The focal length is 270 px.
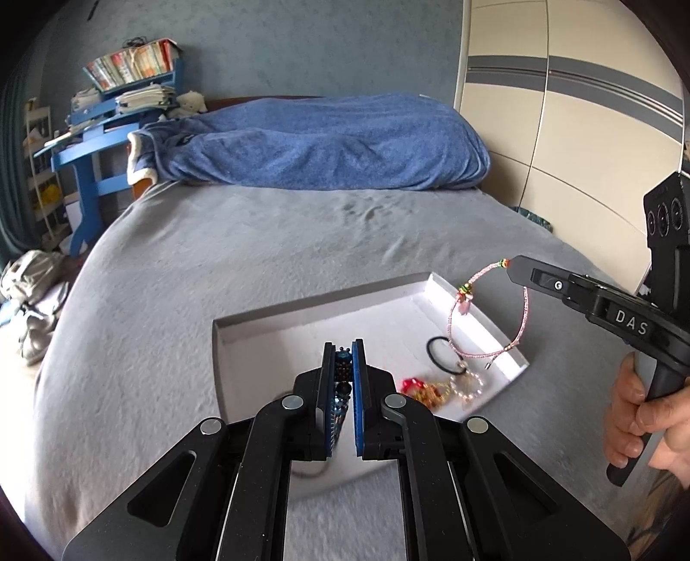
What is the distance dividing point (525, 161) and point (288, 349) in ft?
5.512

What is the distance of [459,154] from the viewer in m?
0.863

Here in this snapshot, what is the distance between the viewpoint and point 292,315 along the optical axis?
0.295 metres

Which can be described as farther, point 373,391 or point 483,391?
point 483,391

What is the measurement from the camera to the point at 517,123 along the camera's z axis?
3.794 ft

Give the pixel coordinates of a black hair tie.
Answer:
(444, 356)

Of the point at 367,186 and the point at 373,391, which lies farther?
the point at 367,186

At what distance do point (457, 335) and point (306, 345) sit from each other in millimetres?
187

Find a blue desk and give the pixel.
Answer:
[112, 125]

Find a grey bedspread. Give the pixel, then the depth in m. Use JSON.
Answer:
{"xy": [215, 258], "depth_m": 0.415}

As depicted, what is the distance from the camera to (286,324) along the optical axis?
0.979 feet

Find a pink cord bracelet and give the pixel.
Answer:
[487,319]

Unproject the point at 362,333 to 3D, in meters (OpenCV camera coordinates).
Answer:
(0.021, 0.057, 0.306)

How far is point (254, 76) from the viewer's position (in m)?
1.154

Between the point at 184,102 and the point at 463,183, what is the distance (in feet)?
4.886

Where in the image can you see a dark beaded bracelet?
[341,380]

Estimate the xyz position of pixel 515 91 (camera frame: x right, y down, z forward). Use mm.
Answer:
(1080, -1228, 1076)

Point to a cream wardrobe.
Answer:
(561, 108)

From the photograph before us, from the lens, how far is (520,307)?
0.376 m

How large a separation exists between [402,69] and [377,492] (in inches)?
81.74

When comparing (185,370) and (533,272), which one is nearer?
(533,272)

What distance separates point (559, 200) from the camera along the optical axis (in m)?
1.037

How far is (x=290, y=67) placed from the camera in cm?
118.7
